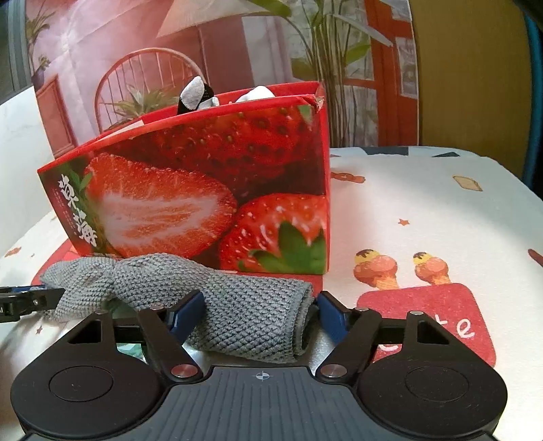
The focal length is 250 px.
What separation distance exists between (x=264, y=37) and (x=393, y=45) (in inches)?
11.65

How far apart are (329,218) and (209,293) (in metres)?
0.089

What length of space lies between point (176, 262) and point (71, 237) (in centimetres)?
21.2

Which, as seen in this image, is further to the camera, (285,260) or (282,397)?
(285,260)

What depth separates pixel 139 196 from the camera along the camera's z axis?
18.4 centimetres

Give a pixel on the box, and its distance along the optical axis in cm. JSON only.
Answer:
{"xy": [203, 204], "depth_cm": 17.4}

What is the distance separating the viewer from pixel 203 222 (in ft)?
0.605

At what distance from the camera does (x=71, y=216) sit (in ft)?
0.750

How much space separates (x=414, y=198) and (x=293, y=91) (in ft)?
0.694

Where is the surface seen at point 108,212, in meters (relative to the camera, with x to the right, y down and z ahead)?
(-0.142, -0.023, 0.205)

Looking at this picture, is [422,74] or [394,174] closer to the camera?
[394,174]

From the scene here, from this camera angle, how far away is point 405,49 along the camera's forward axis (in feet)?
1.256

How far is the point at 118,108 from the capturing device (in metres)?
0.603

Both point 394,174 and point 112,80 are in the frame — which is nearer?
point 394,174

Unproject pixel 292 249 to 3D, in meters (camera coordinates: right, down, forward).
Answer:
(0.022, 0.009, 0.180)

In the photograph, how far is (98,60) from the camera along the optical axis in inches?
19.88

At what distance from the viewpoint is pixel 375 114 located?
49.9cm

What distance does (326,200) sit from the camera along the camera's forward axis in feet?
0.502
